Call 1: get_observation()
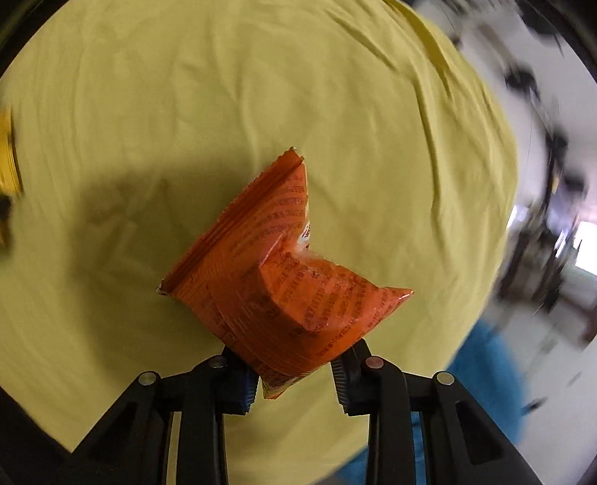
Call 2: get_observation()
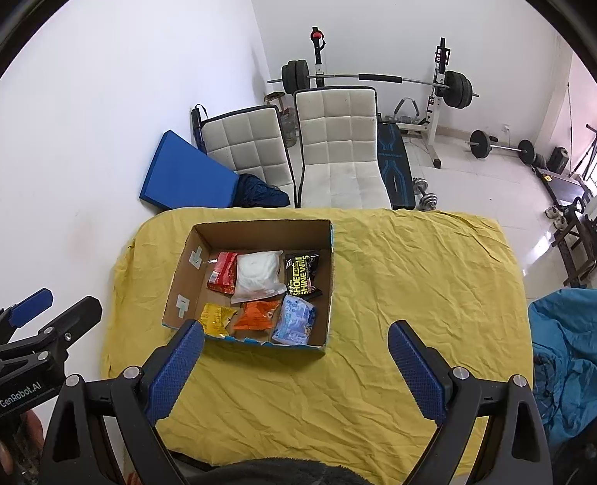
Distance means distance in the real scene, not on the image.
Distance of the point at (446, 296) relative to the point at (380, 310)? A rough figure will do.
178 mm
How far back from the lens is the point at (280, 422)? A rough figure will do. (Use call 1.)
142 mm
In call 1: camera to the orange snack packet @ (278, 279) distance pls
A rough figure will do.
62 mm
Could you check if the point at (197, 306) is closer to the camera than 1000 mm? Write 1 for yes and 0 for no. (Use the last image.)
1
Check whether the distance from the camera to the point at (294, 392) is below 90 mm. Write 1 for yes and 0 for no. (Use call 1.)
0
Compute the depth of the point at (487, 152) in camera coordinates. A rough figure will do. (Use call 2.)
1705 mm
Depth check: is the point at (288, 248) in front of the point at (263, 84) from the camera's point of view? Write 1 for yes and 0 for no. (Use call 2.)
1
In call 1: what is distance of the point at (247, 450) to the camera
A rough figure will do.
147 mm
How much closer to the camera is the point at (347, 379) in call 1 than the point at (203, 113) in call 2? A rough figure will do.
1002 mm
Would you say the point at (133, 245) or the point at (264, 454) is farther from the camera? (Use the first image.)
The point at (264, 454)
